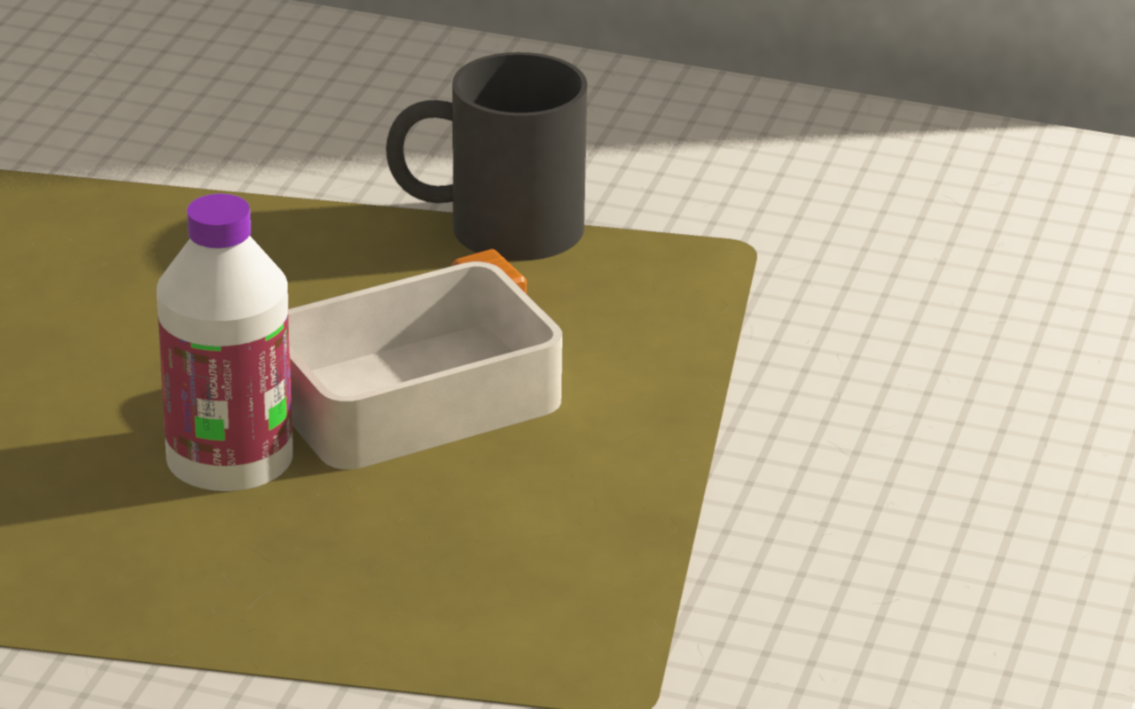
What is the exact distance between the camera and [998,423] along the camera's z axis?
1.753 meters

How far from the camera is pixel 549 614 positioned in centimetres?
160.8

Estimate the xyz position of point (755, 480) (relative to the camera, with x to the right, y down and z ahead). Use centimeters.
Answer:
(9.4, 6.3, 170.6)

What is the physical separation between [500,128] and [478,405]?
18.5cm

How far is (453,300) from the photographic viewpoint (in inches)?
70.89

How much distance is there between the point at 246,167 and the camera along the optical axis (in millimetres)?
1966

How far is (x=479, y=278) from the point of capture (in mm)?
1799

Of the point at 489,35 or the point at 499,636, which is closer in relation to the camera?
the point at 499,636

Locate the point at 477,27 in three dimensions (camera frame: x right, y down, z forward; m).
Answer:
(-0.058, -0.211, 2.197)

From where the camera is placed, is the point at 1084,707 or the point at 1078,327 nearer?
the point at 1084,707

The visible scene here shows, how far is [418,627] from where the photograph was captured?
1598 mm

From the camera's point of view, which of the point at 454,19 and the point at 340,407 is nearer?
the point at 340,407

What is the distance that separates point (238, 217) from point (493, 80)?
300 mm

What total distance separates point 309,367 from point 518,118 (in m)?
0.181

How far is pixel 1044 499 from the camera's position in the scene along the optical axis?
5.564 ft

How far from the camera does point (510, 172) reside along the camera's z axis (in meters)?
1.850

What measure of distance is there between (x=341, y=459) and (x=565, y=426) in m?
0.119
